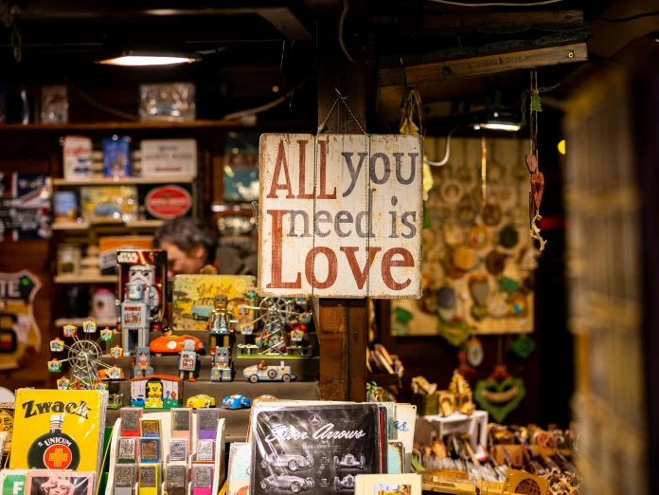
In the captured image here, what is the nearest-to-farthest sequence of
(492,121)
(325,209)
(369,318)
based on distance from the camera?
(325,209), (492,121), (369,318)

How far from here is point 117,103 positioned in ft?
20.8

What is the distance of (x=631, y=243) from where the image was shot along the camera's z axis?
1.49 m

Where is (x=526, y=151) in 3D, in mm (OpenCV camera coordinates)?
(1672, -814, 6342)

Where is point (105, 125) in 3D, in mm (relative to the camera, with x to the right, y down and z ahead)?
(-1825, -992, 6044)

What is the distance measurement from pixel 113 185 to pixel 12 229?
0.99 metres

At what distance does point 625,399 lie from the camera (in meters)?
1.53

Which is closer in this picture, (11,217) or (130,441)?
(130,441)

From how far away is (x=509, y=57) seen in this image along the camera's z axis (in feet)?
11.2

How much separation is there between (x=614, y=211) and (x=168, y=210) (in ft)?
16.3

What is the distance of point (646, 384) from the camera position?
4.82ft

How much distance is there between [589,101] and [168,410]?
2614 millimetres

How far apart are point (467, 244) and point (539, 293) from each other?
814 mm

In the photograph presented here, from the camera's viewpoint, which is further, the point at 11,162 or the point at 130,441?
the point at 11,162

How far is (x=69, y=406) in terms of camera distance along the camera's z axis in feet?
10.8

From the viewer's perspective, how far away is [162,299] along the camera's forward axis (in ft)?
13.6

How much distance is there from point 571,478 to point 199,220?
3084 millimetres

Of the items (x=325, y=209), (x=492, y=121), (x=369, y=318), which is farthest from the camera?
(x=369, y=318)

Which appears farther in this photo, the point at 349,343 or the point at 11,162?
the point at 11,162

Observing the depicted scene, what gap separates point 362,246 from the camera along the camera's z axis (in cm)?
319

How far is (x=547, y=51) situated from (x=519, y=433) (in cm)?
287

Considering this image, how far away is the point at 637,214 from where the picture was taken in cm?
147

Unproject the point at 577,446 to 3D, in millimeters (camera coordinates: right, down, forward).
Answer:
(1399, 1121, 4236)
